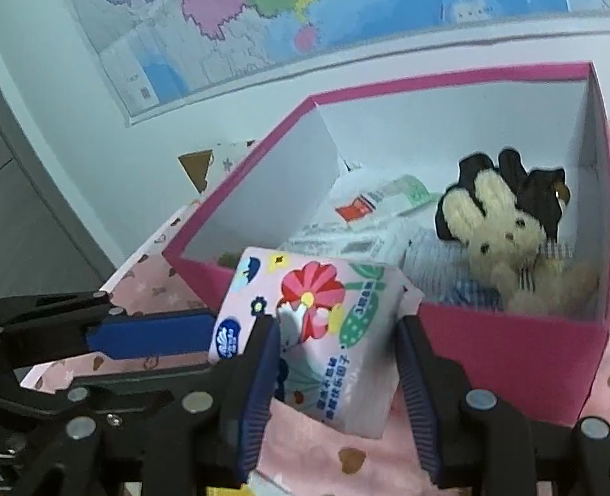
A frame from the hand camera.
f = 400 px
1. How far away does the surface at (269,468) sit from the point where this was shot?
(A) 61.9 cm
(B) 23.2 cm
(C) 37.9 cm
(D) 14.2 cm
B
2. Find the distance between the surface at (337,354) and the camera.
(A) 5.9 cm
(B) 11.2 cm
B
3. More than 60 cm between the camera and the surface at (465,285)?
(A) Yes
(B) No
B
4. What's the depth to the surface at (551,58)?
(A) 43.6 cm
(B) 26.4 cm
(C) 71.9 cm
B
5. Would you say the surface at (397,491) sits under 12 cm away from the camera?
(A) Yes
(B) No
B
